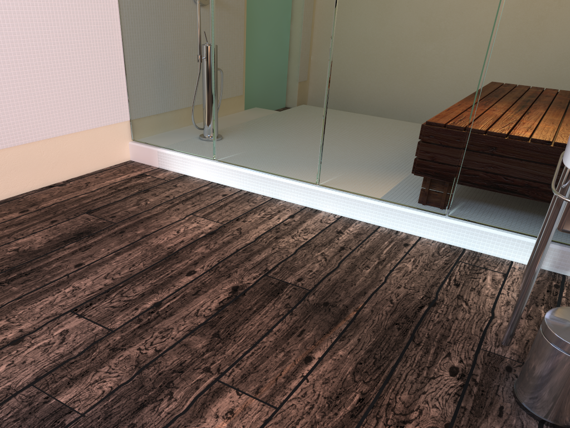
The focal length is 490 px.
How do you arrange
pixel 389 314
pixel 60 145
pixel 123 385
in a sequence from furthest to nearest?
pixel 60 145
pixel 389 314
pixel 123 385

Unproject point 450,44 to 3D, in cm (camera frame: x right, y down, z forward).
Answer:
(69, -78, 204)

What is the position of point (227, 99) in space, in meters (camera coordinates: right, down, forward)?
(-0.32, -0.74, 2.71)

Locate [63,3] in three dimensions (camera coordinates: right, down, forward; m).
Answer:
(-1.15, -1.19, 2.55)

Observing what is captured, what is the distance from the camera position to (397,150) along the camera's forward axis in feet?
7.64

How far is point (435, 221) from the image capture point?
2350mm

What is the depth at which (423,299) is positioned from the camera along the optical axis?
192cm

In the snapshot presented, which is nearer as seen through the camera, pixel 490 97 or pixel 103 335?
pixel 103 335

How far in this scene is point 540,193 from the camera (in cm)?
209

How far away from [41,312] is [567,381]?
165cm

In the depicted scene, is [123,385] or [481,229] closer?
[123,385]

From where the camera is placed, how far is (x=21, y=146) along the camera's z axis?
2.56 meters

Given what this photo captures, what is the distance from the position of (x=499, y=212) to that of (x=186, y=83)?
1.80 m

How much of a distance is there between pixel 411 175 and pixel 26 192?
2021 mm

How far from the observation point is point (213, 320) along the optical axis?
1730 mm

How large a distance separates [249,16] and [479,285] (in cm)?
168

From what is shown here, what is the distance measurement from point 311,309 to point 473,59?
1.21 m

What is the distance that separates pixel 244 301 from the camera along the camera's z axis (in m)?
1.84

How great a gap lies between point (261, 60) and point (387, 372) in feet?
5.55

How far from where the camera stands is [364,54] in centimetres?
224

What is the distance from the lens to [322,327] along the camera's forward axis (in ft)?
5.67

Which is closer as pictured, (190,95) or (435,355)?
(435,355)

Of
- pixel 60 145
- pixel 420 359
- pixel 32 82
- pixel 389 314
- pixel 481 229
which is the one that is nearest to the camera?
pixel 420 359
